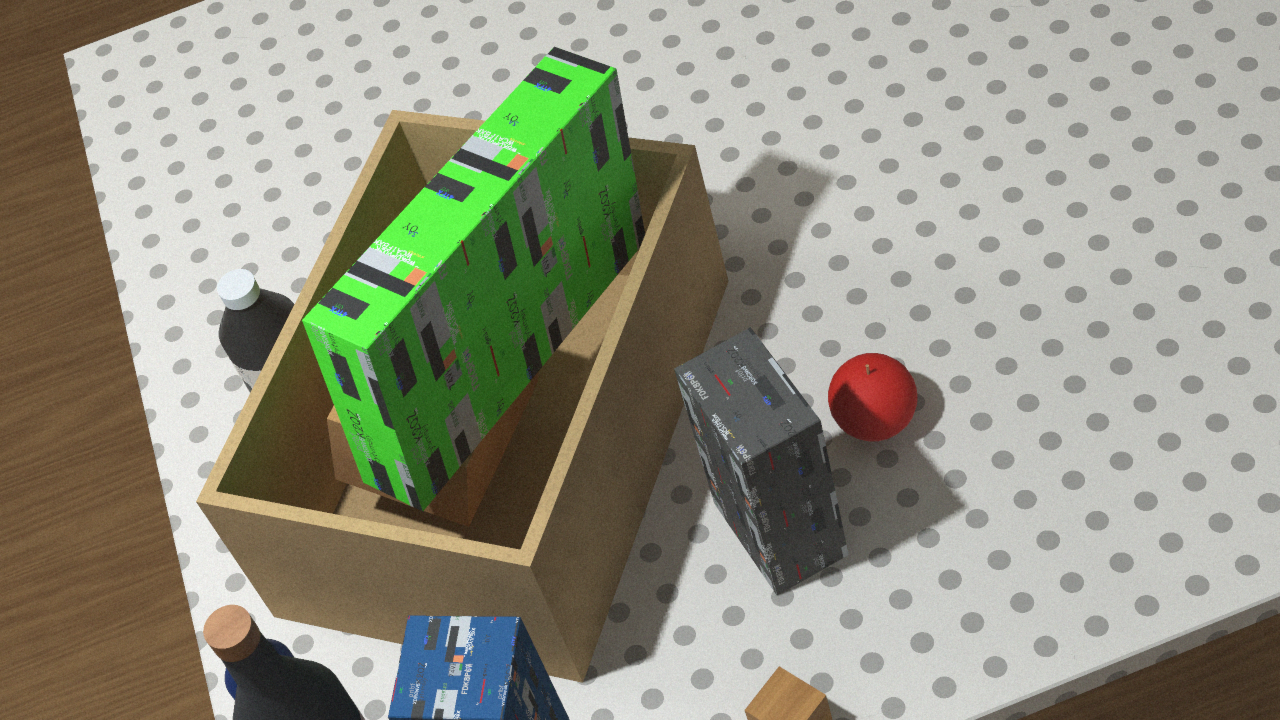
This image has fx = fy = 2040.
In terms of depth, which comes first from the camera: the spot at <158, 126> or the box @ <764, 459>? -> the box @ <764, 459>
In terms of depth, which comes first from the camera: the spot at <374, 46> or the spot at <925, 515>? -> the spot at <925, 515>
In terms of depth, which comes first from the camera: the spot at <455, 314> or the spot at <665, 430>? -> the spot at <455, 314>
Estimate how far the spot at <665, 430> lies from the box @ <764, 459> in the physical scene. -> approx. 0.7 feet
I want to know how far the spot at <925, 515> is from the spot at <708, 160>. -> approx. 1.4 feet
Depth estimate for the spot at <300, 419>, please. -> approx. 5.1 feet
